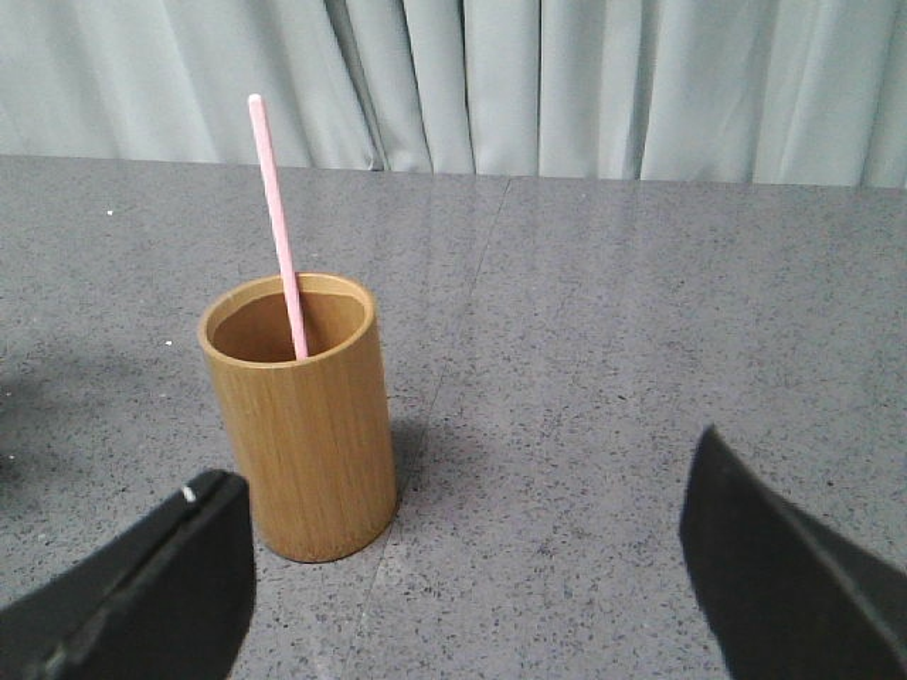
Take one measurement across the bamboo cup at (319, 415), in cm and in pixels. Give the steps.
Real size ~ 7.7 cm
Edge pixels: (226, 427), (386, 408)
Size in pixels = sqrt((386 - 226)**2 + (427 - 408)**2) = 161 px
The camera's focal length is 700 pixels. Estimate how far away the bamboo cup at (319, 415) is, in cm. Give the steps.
Distance from the camera = focal length * real size / size in pixels = 700 * 7.7 / 161 = 33.5 cm
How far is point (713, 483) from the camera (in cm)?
10.2
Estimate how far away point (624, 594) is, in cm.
34.5
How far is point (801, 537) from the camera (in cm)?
8.5
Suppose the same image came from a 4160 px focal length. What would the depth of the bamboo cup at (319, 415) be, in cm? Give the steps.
Distance from the camera = focal length * real size / size in pixels = 4160 * 7.7 / 161 = 199.0 cm
